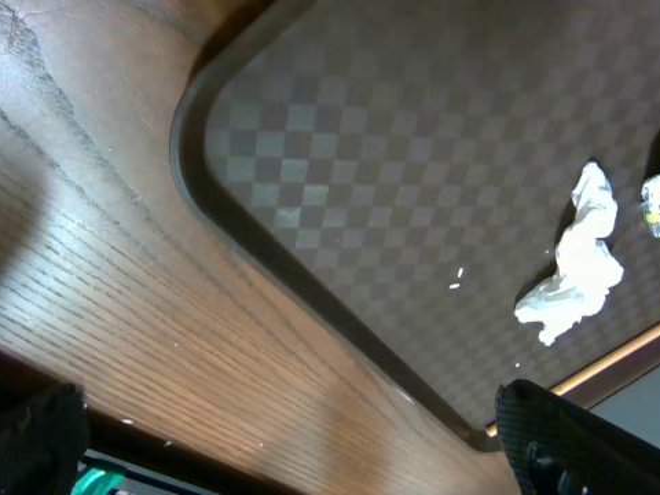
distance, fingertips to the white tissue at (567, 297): 267 millimeters.
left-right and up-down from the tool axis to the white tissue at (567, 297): Right: 183 millimeters and down: 84 millimeters.
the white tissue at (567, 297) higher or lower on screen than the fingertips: Higher.
